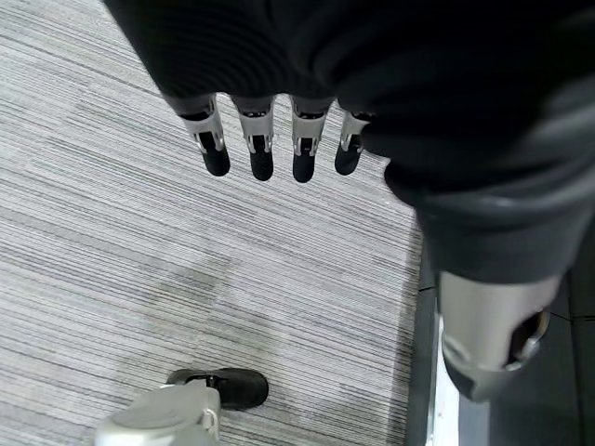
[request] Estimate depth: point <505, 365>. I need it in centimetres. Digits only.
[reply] 6.4
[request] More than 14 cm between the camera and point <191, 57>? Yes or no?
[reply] No
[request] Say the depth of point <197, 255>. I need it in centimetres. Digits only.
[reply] 60.9
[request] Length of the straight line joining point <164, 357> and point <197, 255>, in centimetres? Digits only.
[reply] 20.0
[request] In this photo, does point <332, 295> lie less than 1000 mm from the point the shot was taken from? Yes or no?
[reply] Yes
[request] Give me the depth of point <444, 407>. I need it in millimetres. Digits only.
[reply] 498
